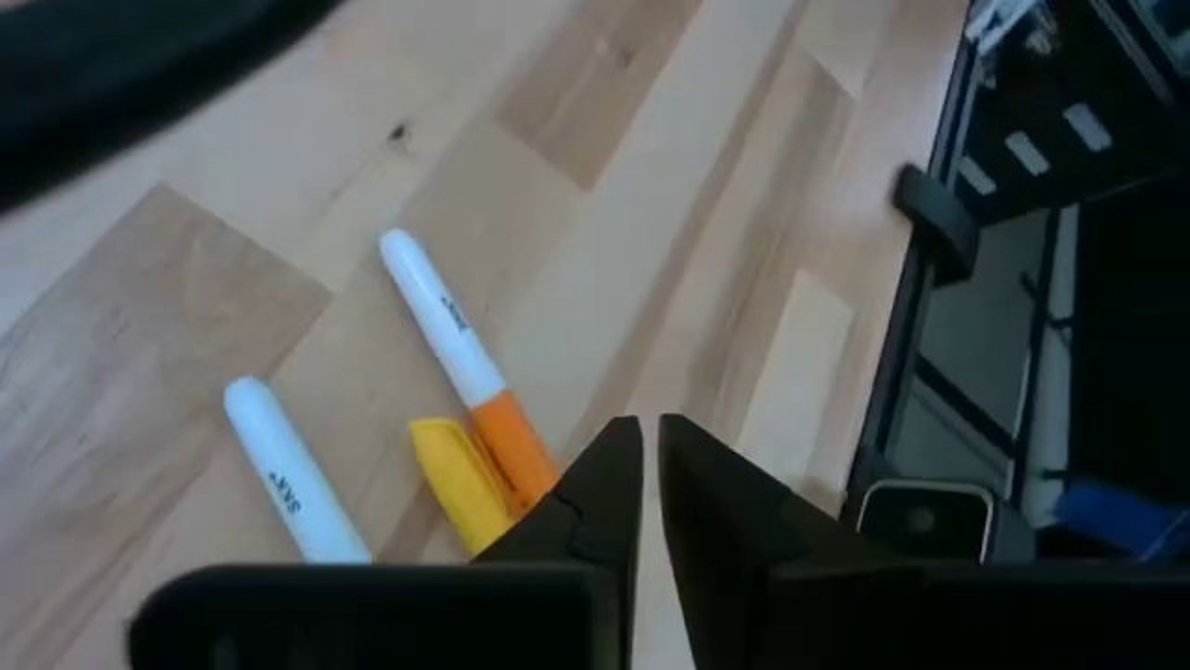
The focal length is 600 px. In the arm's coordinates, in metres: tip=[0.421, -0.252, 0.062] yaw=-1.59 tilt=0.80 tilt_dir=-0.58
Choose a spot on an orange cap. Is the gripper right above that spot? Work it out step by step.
Orange cap: pixel (512, 447)
Going straight down, the gripper lands at: (533, 472)
Offset right in the picture ≈ -0.006 m
Offset up in the picture ≈ 0.006 m
Picture right, in the arm's axes = (cos(yaw), sin(yaw)) = (cos(-1.59), sin(-1.59)) = (-0.019, -1.000)
Picture up, in the arm's axes = (-sin(yaw), cos(yaw)) = (1.000, -0.019)
Move = offset right × picture right + offset up × picture up = -0.006 × (-0.019, -1.000) + 0.006 × (1.000, -0.019) = (0.006, 0.006) m
New position = tip + move = (0.421, -0.252) + (0.006, 0.006) = (0.427, -0.246) m
Length of the move = √(0.006² + 0.006²) = 0.008 m
Lined up (within 0.02 m)? 0.008 < 0.02, so yes
